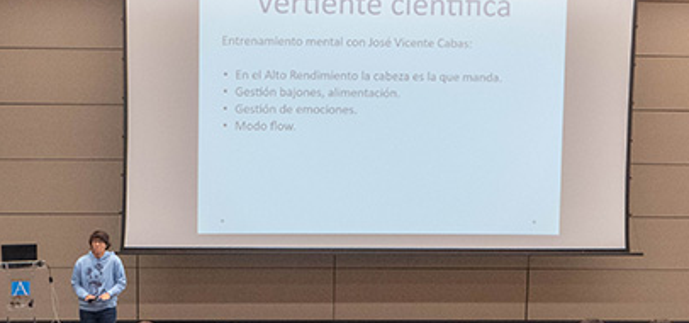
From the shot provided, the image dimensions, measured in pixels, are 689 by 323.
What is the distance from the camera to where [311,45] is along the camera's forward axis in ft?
33.1

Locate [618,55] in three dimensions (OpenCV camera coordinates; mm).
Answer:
(2612, -1010, 10273)

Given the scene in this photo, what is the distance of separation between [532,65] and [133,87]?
3.79 m

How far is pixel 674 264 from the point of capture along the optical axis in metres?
10.9

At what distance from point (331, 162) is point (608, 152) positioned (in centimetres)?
267

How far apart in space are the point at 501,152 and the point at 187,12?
3.26 meters

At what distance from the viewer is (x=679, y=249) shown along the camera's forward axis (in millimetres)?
10886

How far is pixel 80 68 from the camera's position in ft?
33.8

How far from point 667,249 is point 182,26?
533 centimetres

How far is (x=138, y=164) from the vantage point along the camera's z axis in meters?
10.1

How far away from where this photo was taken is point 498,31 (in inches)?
401

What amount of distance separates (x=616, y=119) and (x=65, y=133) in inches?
210

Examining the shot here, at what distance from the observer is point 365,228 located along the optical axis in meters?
10.3

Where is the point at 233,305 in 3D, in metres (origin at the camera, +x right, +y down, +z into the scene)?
(-1.11, 1.43, 10.59)

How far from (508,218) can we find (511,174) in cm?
43

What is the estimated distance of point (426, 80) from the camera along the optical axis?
1017 cm

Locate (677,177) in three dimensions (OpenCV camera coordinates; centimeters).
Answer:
(334, 16, 1077)

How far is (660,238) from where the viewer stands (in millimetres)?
10860
